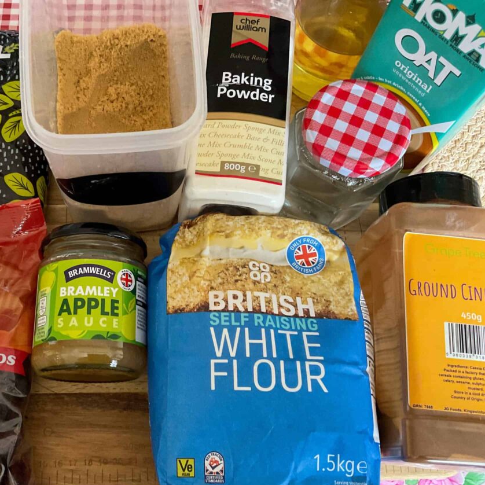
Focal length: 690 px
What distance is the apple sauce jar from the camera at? 424 mm
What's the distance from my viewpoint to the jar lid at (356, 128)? 439 mm
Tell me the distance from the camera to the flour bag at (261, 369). 417 mm
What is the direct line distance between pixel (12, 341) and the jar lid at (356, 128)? 258 mm
